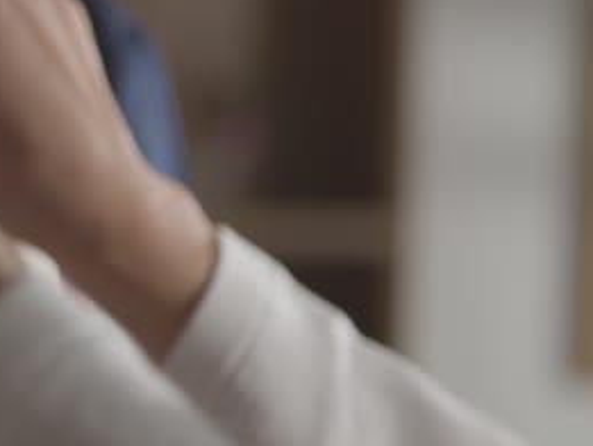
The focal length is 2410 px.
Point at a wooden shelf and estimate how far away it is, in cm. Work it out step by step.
Pixel: (319, 233)
Edges: (232, 226), (389, 237)
Size in the image = √((389 − 232)² + (237 − 226)²) = 157 px
Real size ≈ 21.3 cm
Distance from the camera = focal length × real size / size in the image = 2410 × 21.3 / 157 = 327.0 cm
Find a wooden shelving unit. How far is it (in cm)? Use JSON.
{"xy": [251, 39], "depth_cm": 348.0}
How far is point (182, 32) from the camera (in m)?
3.480
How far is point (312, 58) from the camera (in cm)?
342.8
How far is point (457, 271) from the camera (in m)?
3.298
